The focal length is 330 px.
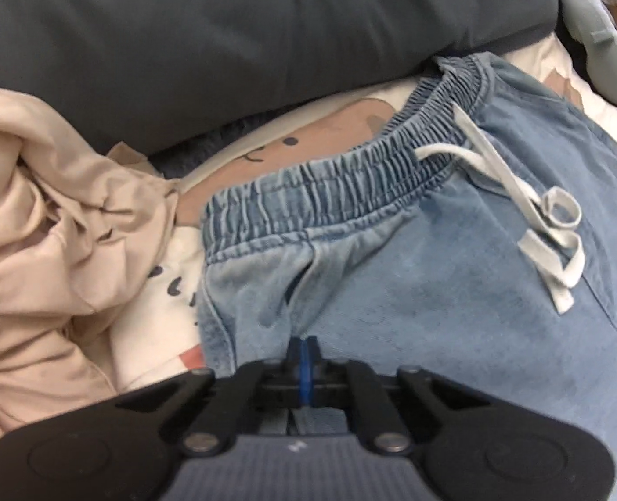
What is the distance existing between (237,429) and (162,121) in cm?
18.5

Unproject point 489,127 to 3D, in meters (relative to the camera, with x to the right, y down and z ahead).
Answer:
(0.154, -0.106, 0.231)

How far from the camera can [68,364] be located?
0.103 m

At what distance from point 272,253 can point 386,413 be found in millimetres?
99

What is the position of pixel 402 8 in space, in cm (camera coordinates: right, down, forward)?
(7.7, -19.4, 19.8)

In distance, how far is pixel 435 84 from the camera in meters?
0.238

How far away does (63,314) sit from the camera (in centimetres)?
10.4

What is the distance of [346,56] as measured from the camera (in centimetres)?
21.7

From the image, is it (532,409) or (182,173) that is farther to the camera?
(182,173)

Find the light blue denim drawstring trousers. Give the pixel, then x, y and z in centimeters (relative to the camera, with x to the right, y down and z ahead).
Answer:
(432, 277), at (6.7, 1.4, 16.6)

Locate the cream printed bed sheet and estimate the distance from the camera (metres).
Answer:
(168, 293), 0.162 metres

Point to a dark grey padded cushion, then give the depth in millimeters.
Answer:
(235,34), 157 millimeters

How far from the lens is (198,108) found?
0.619 ft

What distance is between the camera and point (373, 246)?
0.554 ft

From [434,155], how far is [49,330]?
23.1 cm

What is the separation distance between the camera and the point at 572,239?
17.1 cm

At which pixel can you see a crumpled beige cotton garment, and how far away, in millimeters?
[23,223], 94 millimeters

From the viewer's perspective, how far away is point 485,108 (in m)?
0.242

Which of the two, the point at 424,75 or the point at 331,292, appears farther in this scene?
the point at 424,75

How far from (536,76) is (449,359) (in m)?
0.365

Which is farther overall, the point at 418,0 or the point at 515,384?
the point at 418,0

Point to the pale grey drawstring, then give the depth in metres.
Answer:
[533,220], 0.179 metres
